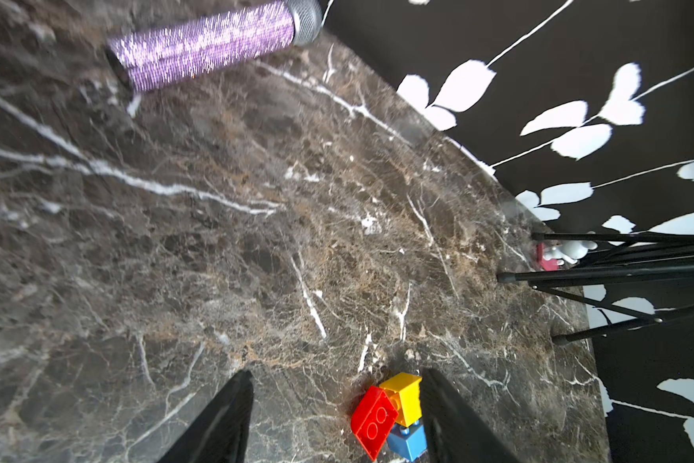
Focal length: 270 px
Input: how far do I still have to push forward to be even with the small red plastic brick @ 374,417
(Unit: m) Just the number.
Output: 0.091
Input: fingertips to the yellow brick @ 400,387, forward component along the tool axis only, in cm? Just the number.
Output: 11.5
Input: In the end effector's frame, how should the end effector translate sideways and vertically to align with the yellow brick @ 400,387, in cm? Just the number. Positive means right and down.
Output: (7.1, 17.4)
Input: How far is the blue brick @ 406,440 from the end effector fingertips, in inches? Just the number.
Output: 9.0
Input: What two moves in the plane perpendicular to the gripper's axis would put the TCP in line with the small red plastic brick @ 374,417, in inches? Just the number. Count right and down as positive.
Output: (1.6, 7.1)
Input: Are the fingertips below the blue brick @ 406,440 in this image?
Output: no
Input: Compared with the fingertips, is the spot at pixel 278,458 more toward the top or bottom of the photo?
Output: bottom
